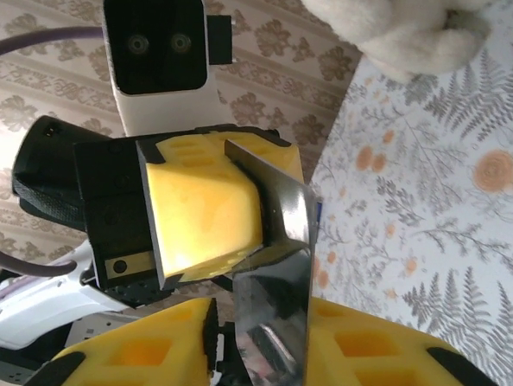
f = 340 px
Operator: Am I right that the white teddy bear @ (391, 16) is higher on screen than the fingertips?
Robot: Yes.
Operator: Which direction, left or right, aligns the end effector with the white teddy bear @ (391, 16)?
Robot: Right, judging by the image.
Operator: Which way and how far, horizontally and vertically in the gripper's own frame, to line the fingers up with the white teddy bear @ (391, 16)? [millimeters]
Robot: Shift 152 mm right and 81 mm up.
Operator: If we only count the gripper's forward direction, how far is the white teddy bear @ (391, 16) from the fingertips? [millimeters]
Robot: Something like 324 mm.
